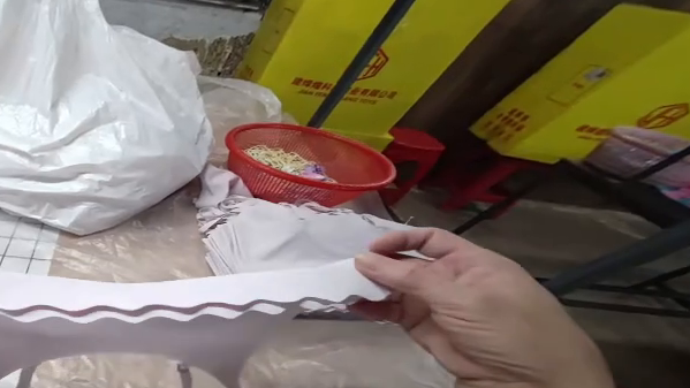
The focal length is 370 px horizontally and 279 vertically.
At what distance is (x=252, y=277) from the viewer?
0.733 ft

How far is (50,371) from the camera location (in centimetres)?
25.0

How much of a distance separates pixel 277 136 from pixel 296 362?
66.2 cm

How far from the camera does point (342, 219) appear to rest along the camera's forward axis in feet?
2.02

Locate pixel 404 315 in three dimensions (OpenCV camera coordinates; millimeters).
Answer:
(40, 104, 288)

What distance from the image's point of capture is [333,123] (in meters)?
2.18

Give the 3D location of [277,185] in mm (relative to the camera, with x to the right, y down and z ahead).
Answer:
(-105, -29, 788)

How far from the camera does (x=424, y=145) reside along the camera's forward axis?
2603 millimetres

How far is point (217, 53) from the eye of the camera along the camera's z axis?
6.690ft

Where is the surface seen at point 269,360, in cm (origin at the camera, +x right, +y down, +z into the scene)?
(-5.6, 24.3, 41.6)

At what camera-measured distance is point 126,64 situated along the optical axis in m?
0.48

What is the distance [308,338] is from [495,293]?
30.4 centimetres

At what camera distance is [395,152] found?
2.65 m

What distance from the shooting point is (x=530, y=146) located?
2.58 metres
